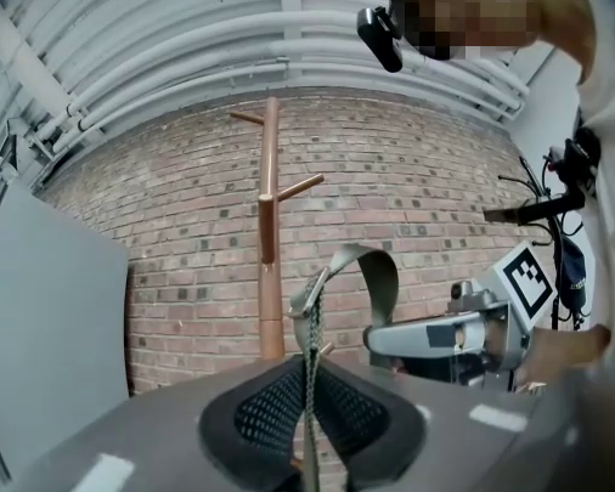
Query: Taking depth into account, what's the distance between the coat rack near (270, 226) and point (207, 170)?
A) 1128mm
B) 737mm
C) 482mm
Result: B
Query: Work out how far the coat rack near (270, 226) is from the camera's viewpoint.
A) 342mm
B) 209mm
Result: B
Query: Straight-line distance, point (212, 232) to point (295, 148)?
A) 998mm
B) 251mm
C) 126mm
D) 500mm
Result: D
